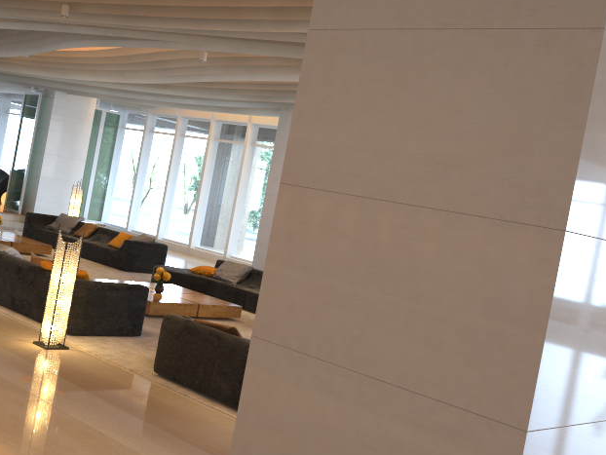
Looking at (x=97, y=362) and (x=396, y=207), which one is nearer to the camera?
(x=396, y=207)

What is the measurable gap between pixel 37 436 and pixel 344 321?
330cm

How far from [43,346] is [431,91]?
6.25m

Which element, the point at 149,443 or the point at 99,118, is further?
the point at 99,118

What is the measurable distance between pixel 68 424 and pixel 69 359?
6.79ft

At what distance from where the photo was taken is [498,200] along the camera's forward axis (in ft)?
9.14

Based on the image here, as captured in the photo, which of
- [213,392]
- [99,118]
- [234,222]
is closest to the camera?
[213,392]

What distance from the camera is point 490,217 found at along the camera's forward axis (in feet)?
9.19

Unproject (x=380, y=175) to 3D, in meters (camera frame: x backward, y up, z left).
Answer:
(-3.13, 0.19, -0.28)

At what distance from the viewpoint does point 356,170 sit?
3.21 metres

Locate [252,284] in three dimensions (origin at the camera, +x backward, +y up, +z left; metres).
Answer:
(-14.19, -0.94, 0.82)

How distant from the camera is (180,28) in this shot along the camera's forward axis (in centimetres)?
1003

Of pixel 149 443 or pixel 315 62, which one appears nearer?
pixel 315 62

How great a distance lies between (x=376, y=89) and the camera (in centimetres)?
318

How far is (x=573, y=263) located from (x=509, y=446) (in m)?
0.60

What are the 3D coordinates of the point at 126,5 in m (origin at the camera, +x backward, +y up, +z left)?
(-10.01, 2.57, 2.05)

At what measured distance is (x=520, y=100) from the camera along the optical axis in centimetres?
277

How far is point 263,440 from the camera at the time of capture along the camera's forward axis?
11.1ft

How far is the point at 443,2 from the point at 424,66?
23cm

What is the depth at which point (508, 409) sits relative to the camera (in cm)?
269

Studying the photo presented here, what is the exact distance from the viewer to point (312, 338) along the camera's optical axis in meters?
3.27

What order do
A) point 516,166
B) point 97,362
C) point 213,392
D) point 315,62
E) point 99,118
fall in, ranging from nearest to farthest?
1. point 516,166
2. point 315,62
3. point 213,392
4. point 97,362
5. point 99,118

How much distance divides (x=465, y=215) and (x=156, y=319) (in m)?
8.67
